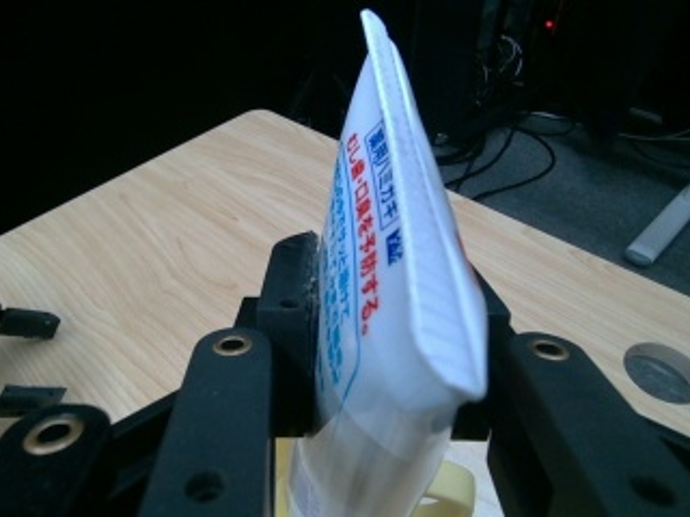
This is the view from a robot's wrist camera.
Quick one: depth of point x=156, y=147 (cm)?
Around 110cm.
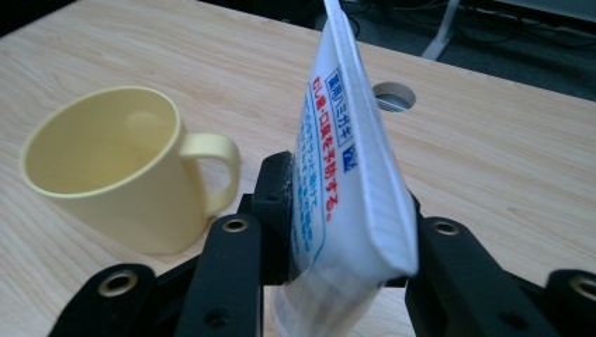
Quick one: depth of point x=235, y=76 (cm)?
Around 36cm.
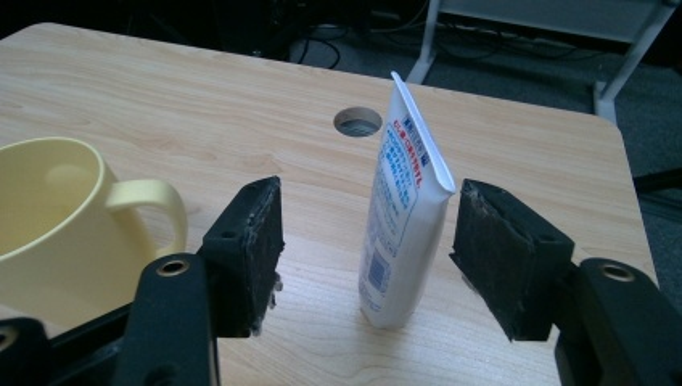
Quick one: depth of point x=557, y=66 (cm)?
Around 158cm.
